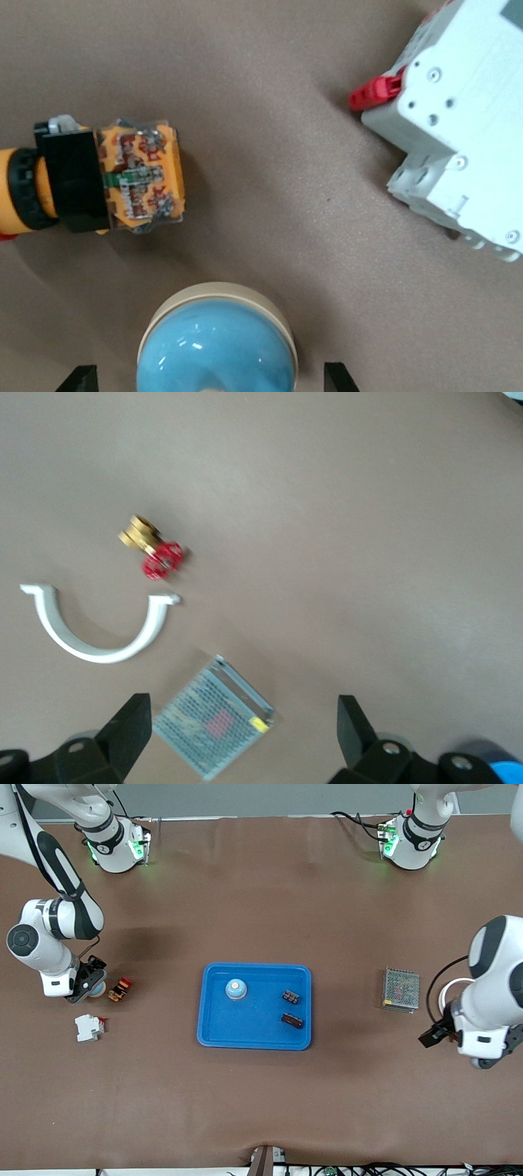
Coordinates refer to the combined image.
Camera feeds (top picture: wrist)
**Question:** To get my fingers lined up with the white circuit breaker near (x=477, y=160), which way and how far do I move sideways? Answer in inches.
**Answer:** right: 3.2

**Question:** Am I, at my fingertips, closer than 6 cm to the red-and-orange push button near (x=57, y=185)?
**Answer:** No.

